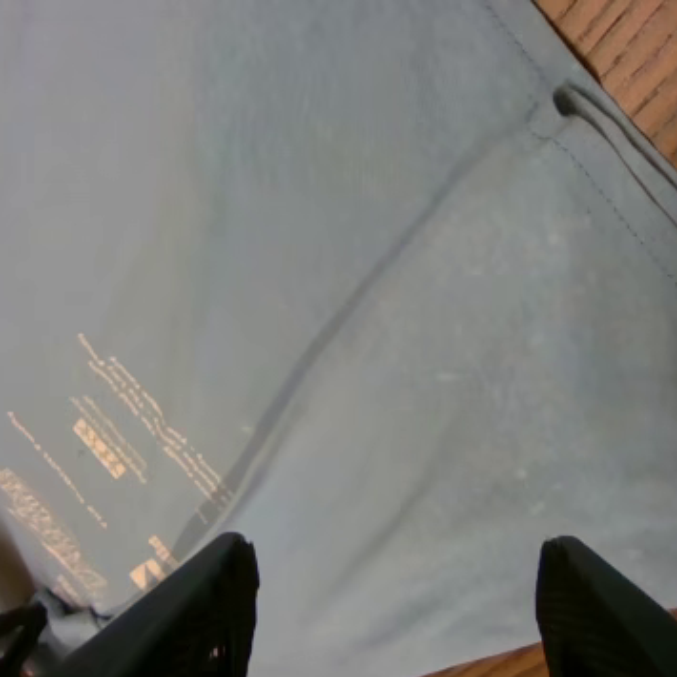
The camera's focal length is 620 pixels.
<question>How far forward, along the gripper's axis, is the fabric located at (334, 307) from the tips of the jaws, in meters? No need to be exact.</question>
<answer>0.14</answer>
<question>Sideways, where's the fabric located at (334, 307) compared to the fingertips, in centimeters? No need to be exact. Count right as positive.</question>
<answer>-2</answer>
